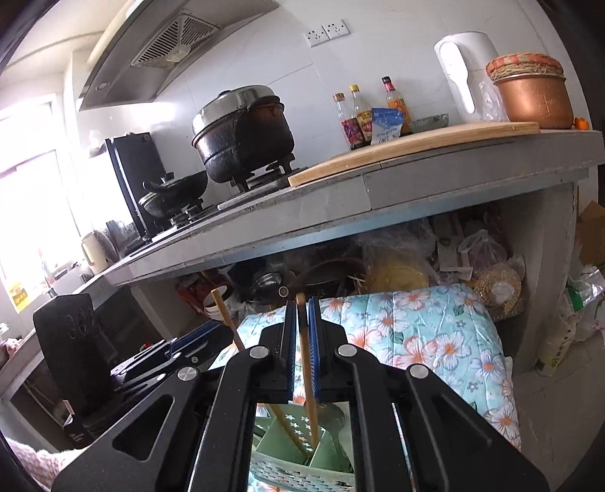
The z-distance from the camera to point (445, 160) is 27.4 cm.
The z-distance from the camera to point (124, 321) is 108.6 cm.
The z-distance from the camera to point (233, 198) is 61.4 cm.
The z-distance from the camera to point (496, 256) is 47.1 cm.
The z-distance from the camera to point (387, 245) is 49.2 cm.
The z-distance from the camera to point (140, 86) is 76.9 cm.
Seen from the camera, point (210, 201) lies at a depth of 114.2 cm.
